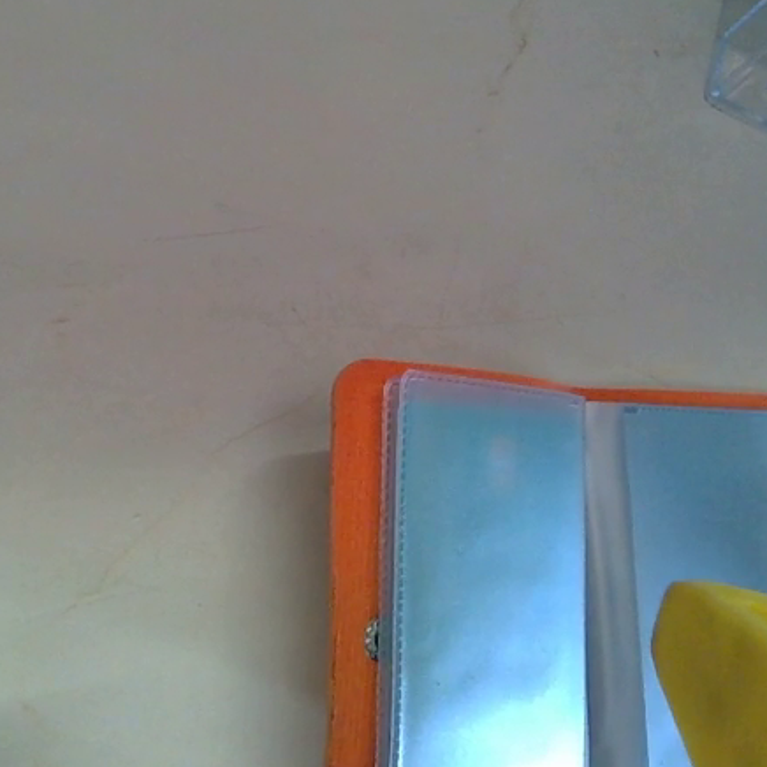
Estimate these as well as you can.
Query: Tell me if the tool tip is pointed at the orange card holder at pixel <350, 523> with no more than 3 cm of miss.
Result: yes
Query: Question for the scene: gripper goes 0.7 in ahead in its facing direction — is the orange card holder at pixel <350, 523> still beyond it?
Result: yes
